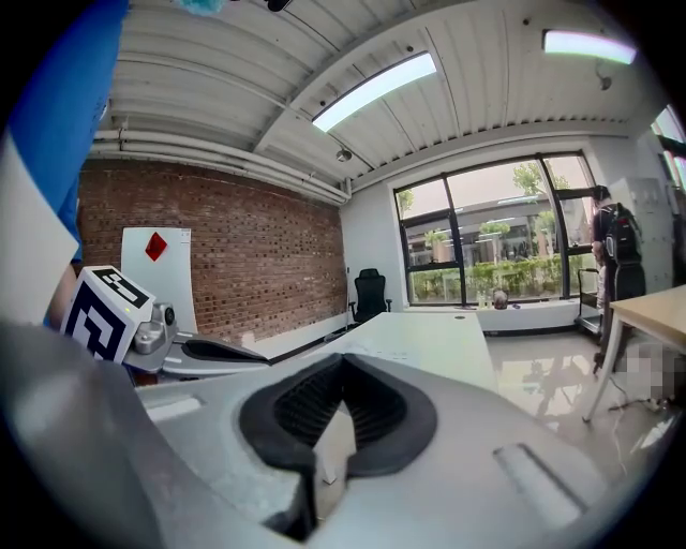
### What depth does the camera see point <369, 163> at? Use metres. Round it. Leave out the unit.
2.5

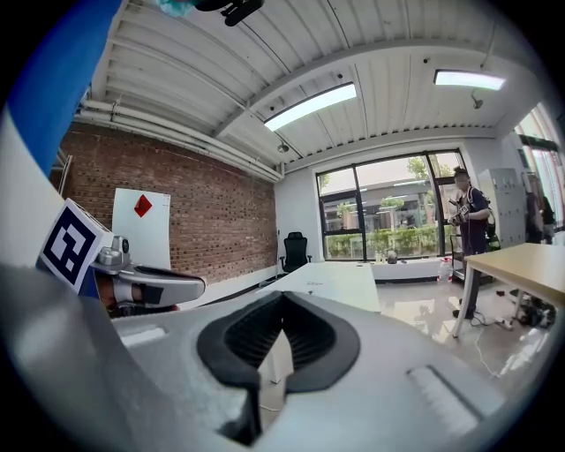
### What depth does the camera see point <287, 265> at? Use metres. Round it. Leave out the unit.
2.7

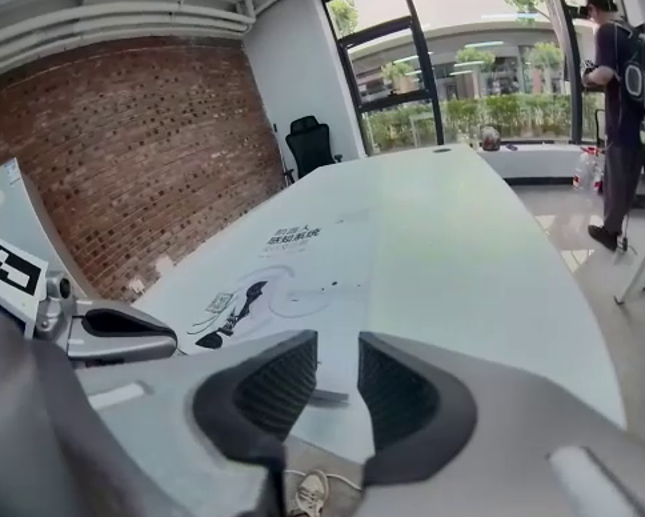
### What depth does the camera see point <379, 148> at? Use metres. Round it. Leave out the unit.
2.3

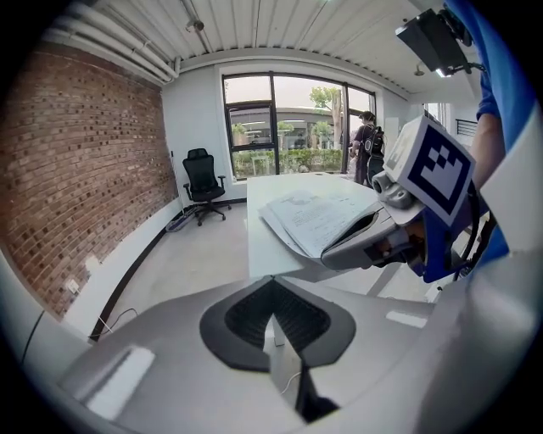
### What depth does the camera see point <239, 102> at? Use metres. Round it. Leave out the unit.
1.9

